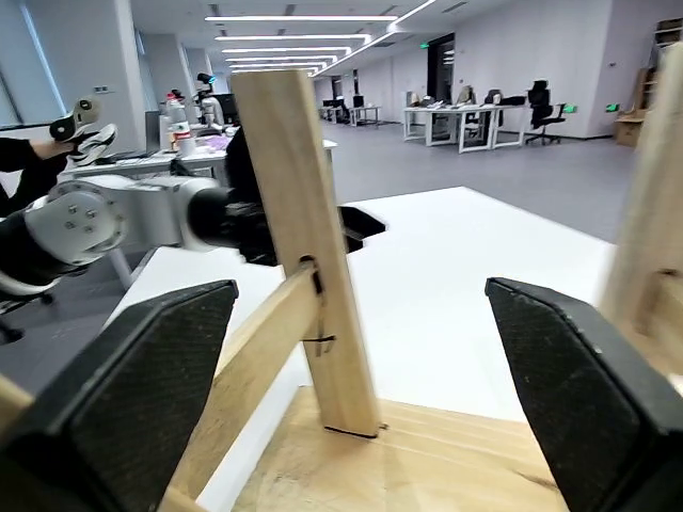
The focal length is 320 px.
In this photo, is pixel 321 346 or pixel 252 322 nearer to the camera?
pixel 252 322

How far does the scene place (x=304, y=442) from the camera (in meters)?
0.233

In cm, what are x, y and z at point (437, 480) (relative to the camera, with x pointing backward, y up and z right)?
(-20.4, -13.2, 5.3)

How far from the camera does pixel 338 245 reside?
18.6 cm

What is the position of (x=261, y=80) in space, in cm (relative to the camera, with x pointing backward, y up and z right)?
(-16.2, 9.5, -4.5)

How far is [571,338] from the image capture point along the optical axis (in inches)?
2.44

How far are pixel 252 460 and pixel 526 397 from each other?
0.220 m

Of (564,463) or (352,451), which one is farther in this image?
(352,451)

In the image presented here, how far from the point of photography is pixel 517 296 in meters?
0.083

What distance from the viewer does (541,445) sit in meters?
0.073

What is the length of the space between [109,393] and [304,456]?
0.204 meters

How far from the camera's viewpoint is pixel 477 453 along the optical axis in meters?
0.218

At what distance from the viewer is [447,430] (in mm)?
234

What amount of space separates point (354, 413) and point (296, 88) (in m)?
0.204

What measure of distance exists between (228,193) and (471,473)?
0.874 ft

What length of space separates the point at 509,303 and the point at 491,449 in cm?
18.3

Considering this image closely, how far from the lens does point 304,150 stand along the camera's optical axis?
0.170 m

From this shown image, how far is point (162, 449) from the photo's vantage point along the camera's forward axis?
0.063 meters

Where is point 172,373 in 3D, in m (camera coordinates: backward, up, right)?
(-0.066, -0.021, -0.037)

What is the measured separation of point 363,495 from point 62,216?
0.299 metres

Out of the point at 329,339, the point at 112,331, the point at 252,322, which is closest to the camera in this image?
the point at 112,331

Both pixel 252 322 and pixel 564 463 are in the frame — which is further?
pixel 252 322

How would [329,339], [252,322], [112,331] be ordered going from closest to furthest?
[112,331] → [252,322] → [329,339]
